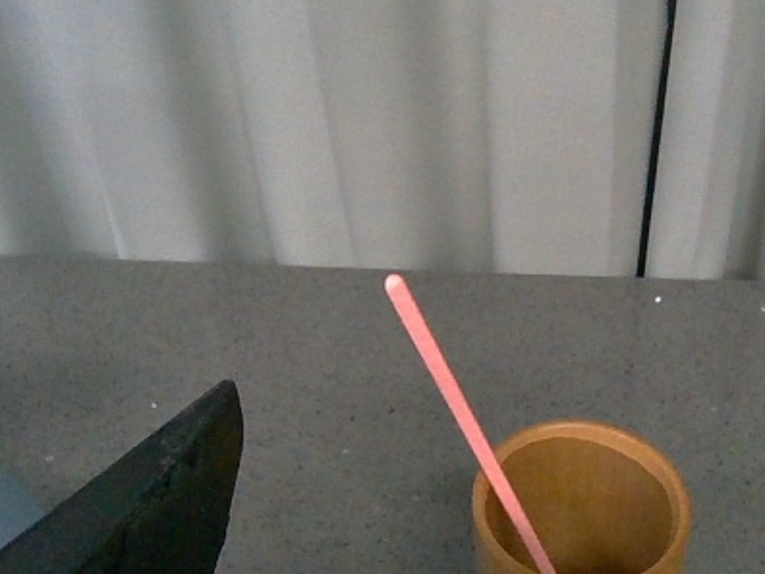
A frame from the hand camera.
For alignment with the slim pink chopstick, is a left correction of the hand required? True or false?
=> true
